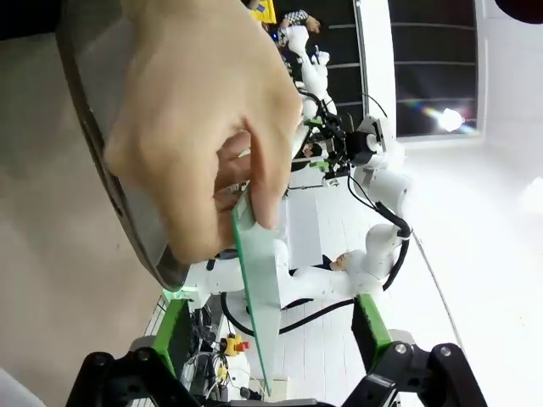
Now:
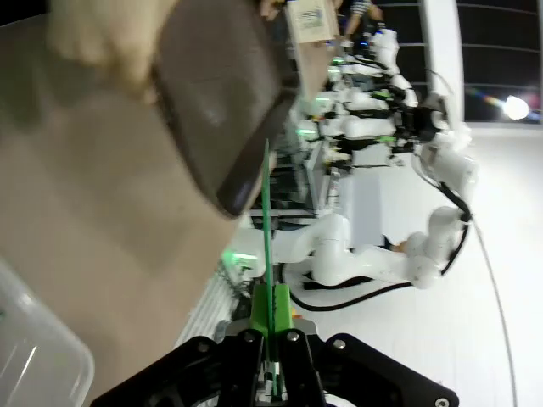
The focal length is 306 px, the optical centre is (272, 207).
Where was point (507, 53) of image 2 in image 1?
[441, 68]
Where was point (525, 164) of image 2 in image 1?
[462, 173]
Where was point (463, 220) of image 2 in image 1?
[401, 235]
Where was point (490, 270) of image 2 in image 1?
[434, 278]
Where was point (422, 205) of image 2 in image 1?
[359, 221]
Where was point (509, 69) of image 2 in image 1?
[443, 83]
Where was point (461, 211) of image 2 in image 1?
[399, 228]
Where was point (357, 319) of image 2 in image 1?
[305, 339]
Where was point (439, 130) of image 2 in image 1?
[373, 152]
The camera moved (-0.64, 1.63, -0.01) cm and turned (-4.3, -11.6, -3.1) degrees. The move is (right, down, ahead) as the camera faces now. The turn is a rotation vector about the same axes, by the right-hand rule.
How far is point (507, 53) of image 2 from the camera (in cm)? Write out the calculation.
Same point in image 1: (441, 68)
Lens distortion: too large to triangulate
Estimated depth ≈ 385.4 cm
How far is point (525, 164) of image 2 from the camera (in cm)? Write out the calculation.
Same point in image 1: (462, 173)
Lens distortion: too large to triangulate
Estimated depth ≈ 354.2 cm
